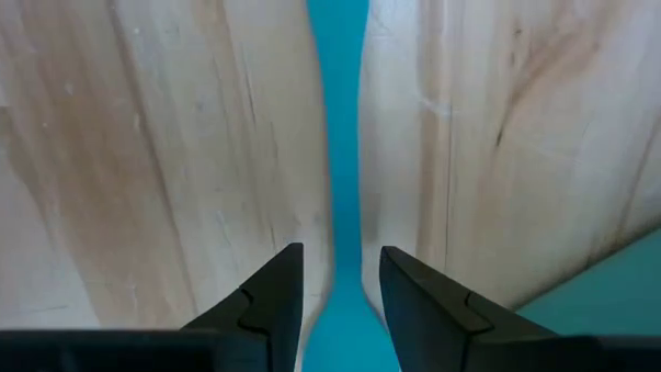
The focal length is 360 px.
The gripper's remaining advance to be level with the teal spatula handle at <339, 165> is 0.008 metres.
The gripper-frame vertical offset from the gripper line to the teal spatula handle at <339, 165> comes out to 0.027 metres up.
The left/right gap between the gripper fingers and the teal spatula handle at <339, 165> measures 0.002 metres to the left.
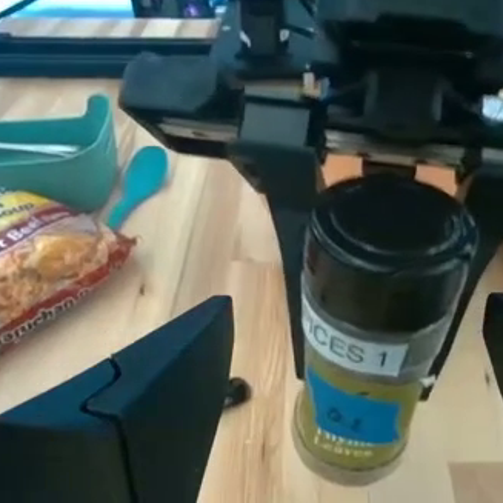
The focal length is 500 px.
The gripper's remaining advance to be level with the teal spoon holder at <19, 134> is 0.337 metres.
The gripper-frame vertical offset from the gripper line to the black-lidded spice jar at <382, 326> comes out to 0.009 metres down.
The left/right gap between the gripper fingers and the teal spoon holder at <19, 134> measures 0.276 metres to the left.
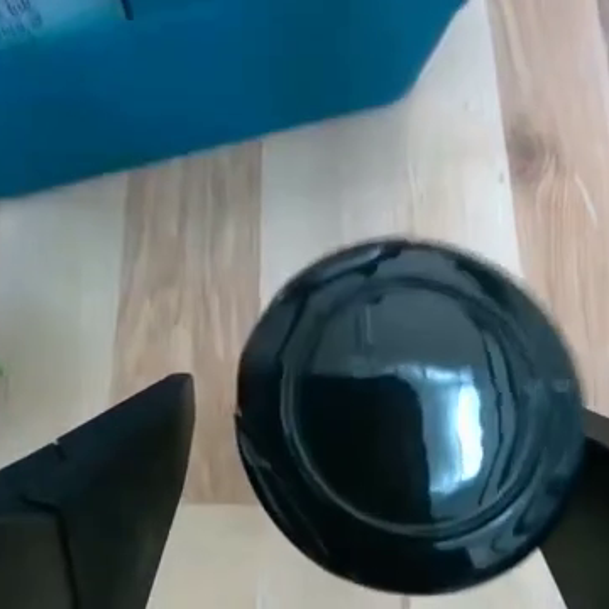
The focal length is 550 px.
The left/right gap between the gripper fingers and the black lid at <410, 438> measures 0.003 metres to the right.
